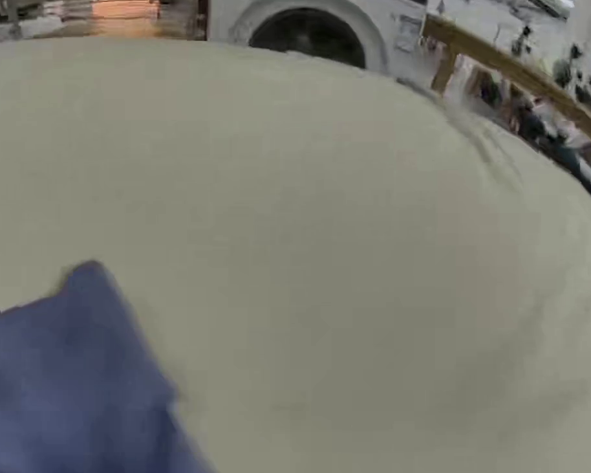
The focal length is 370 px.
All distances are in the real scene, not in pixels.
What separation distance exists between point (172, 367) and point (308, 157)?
0.667 feet

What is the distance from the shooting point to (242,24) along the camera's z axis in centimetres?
98.3

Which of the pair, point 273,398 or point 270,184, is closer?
point 273,398

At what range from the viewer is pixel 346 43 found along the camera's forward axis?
3.379ft

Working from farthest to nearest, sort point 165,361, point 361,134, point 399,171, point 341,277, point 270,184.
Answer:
point 361,134 → point 399,171 → point 270,184 → point 341,277 → point 165,361

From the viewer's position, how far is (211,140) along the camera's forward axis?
0.874 feet

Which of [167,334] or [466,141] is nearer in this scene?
[167,334]

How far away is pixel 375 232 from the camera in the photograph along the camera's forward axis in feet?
0.743

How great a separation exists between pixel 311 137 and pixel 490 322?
0.650ft

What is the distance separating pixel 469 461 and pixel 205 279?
5.53 inches

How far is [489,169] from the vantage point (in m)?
0.421

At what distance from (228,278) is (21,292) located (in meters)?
0.092

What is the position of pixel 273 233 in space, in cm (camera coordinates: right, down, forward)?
(-1.2, -0.2, 19.6)

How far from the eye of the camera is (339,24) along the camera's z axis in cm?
99.1

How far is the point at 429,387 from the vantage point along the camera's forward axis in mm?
151

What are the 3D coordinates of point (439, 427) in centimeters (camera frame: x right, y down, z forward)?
(6.5, 7.4, 13.6)

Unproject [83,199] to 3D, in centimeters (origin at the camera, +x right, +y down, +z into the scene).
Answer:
(-11.3, -2.5, 17.9)

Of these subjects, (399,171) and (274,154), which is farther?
(399,171)

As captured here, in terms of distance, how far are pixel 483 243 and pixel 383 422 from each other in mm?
190

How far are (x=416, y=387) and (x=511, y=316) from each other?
11.0 cm

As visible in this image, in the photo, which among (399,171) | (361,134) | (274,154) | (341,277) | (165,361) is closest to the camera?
(165,361)

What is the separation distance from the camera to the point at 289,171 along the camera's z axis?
25.4 centimetres

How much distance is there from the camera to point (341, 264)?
0.193 metres
